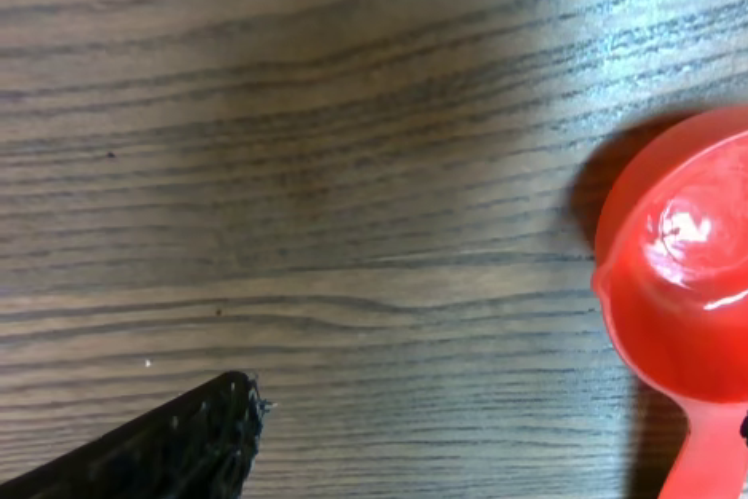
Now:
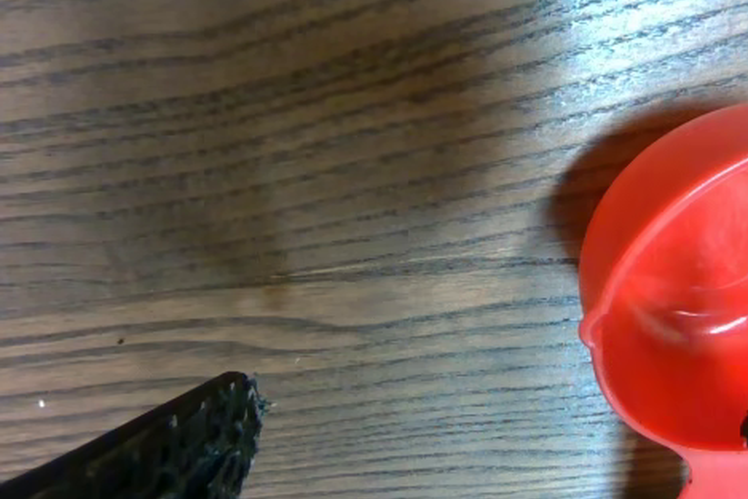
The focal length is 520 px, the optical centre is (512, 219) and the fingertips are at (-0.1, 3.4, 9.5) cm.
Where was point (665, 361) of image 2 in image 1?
[669, 326]
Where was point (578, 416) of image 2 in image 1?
[598, 398]
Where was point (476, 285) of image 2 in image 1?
[516, 276]
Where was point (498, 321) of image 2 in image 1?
[533, 308]
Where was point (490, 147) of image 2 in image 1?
[532, 159]
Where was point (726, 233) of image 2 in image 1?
[723, 220]
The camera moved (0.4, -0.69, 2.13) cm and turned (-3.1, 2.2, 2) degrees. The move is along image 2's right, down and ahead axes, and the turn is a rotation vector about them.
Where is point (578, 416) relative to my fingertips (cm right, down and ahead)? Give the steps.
Same point in image 1: (598, 398)
Lens distortion: small
With the camera's turn undone = (598, 398) rotated by (3.1, -2.2, -2) degrees = (582, 363)
Parallax in y = 363 - 416 = -53 px
Pixels from centre = 363 - 219 = 144 px
Depth = (focal length * move down - pixels from centre * move ahead) / parallax = (520 * (-0.69) - 144 * 2.13) / (-53) = (-358.8 - 306.72) / (-53) = -665.52 / (-53) = 12.6 cm
Right of the camera = (x - centre x) * depth / focal length = (578 - 512) * 12.6 / 520 = 1.6 cm
Down from the camera = (y - centre y) * depth / focal length = (416 - 219) * 12.6 / 520 = 4.8 cm
From the fingertips = (right, down, depth) - fingertips = (1.6, 4.8, 12.6) - (-0.1, 3.4, 9.5) = (1.7, 1.4, 3.1) cm
Between the fingers? no
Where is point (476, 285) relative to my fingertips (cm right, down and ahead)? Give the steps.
Same point in image 1: (516, 276)
Lens distortion: small
With the camera's turn undone = (516, 276) rotated by (3.1, -2.2, -2) degrees = (498, 248)
Parallax in y = 248 - 285 = -37 px
Pixels from centre = 248 - 219 = 29 px
Depth = (focal length * move down - pixels from centre * move ahead) / parallax = (520 * (-0.69) - 29 * 2.13) / (-37) = (-358.8 - 61.77) / (-37) = -420.57 / (-37) = 11.4 cm
Right of the camera = (x - centre x) * depth / focal length = (476 - 512) * 11.4 / 520 = -0.8 cm
Down from the camera = (y - centre y) * depth / focal length = (285 - 219) * 11.4 / 520 = 1.4 cm
From the fingertips = (right, down, depth) - fingertips = (-0.8, 1.4, 11.4) - (-0.1, 3.4, 9.5) = (-0.7, -2.0, 1.9) cm
Between the fingers? no
